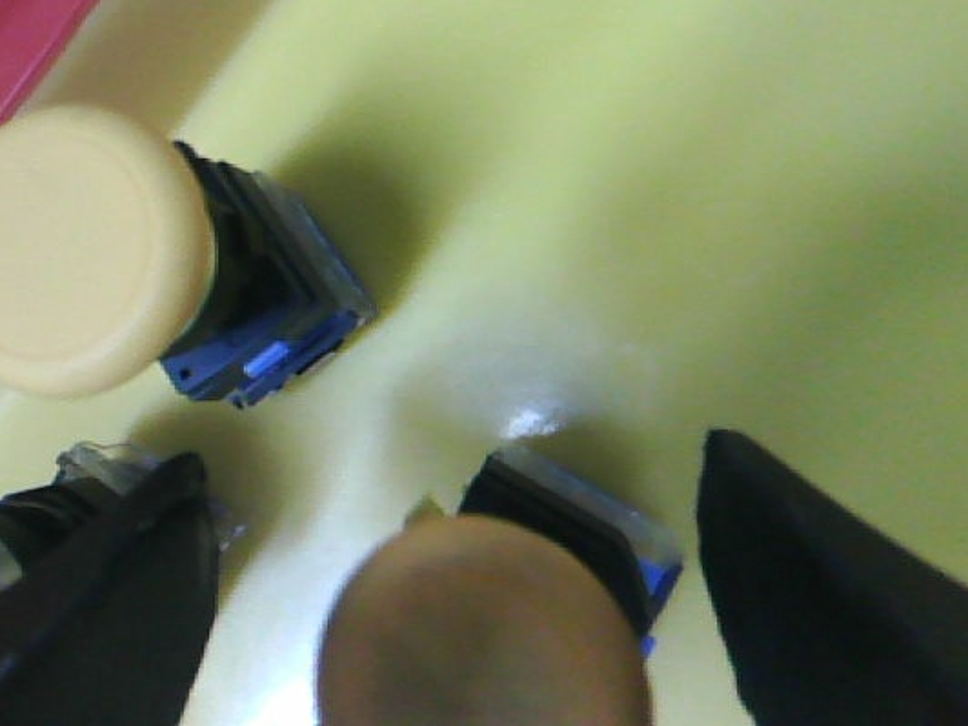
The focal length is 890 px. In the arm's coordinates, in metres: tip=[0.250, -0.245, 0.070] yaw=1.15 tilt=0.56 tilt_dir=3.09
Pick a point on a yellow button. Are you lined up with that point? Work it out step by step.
Yellow button: at (488, 626)
Spot straight below the gripper: (468, 514)
Gap right in the image ≈ 0.006 m
Gap up in the image ≈ -0.009 m
Image right, in the arm's axes = (cos(yaw), sin(yaw)) = (cos(1.15), sin(1.15)) = (0.408, 0.913)
Image up, in the arm's axes = (-sin(yaw), cos(yaw)) = (-0.913, 0.408)
Move = gap right × image right + gap up × image up = 0.006 × (0.408, 0.913) + (-0.009) × (-0.913, 0.408) = (0.011, 0.002) m
Target = tip + move = (0.250, -0.245) + (0.011, 0.002) = (0.261, -0.243) m
Distance to move = √(0.011² + 0.002²) = 0.011 m
Lined up (within 0.02 m)? 0.011 < 0.02, so yes
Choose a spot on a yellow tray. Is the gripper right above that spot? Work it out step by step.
Yellow tray: at (743, 108)
Spot straight below the gripper: (468, 514)
Gap right in the image ≈ 0.042 m
Gap up in the image ≈ 0.069 m
Image right, in the arm's axes = (cos(yaw), sin(yaw)) = (cos(1.15), sin(1.15)) = (0.408, 0.913)
Image up, in the arm's axes = (-sin(yaw), cos(yaw)) = (-0.913, 0.408)
Move = gap right × image right + gap up × image up = 0.042 × (0.408, 0.913) + 0.069 × (-0.913, 0.408) = (-0.046, 0.066) m
Target = tip + move = (0.250, -0.245) + (-0.046, 0.066) = (0.204, -0.179) m
Distance to move = √((-0.046)² + 0.066²) = 0.080 m
Lined up (within 0.02 m)? 0.080 ≥ 0.02, so no
